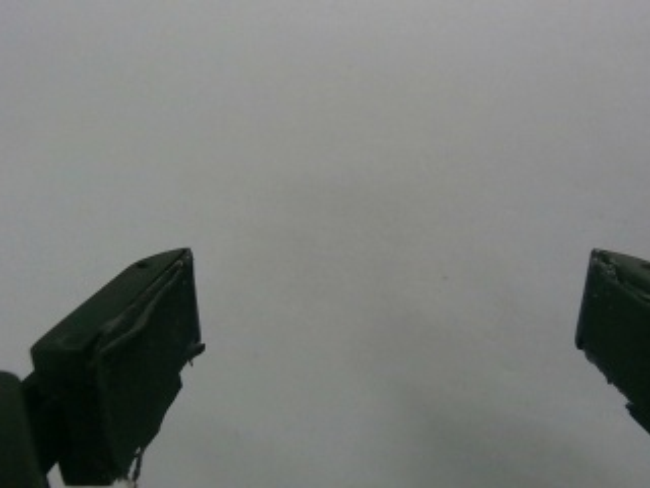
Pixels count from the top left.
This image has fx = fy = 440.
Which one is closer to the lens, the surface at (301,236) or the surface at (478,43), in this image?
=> surface at (301,236)
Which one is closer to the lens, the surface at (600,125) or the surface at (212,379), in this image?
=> surface at (212,379)
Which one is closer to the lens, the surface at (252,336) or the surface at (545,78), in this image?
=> surface at (252,336)
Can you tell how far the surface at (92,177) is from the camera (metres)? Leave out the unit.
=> 0.214
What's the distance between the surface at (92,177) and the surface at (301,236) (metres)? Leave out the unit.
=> 0.108
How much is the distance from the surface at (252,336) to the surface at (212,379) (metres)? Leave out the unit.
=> 0.020
